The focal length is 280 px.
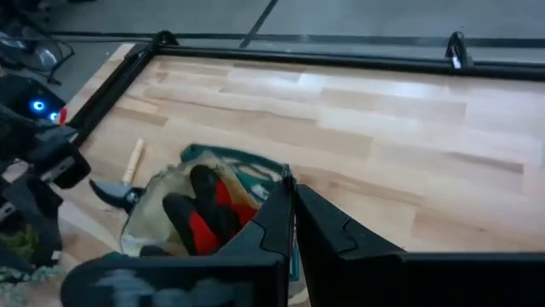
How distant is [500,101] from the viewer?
0.391 metres

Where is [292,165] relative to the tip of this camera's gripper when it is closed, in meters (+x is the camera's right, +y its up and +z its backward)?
(0.023, -0.002, -0.332)

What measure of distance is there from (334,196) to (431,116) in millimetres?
190

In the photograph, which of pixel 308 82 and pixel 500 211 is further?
pixel 308 82

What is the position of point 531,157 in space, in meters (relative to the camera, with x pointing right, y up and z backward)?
(0.323, -0.007, -0.341)

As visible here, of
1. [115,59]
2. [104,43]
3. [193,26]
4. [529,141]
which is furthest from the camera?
[104,43]

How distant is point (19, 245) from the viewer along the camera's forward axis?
0.412 meters

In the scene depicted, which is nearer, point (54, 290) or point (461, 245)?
point (461, 245)

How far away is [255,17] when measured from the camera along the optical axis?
2.313m

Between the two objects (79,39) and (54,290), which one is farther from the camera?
(79,39)

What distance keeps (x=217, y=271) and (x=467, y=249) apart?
0.373m

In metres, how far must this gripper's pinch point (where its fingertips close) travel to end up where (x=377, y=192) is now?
0.303

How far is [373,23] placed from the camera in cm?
185.6

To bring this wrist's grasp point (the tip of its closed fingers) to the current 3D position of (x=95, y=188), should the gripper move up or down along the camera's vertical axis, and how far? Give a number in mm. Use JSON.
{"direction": "down", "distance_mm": 22}

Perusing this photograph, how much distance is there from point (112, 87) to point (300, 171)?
0.564 m

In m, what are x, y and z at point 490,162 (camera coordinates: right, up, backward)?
(0.281, -0.014, -0.353)

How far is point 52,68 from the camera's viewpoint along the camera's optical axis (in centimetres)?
281.6

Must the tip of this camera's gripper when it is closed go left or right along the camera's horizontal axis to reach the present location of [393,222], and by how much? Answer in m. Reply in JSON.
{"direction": "right", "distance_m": 0.145}

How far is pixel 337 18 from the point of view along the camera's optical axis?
6.564ft

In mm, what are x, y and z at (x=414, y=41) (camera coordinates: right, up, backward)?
(866, 666, -1669)

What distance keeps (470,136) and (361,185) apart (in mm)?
163

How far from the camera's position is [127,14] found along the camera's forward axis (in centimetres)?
314.4

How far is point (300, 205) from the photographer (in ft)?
0.293

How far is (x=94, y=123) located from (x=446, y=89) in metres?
0.731

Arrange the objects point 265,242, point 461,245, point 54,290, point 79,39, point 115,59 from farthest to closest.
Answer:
point 79,39, point 115,59, point 54,290, point 461,245, point 265,242

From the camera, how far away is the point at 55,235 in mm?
272
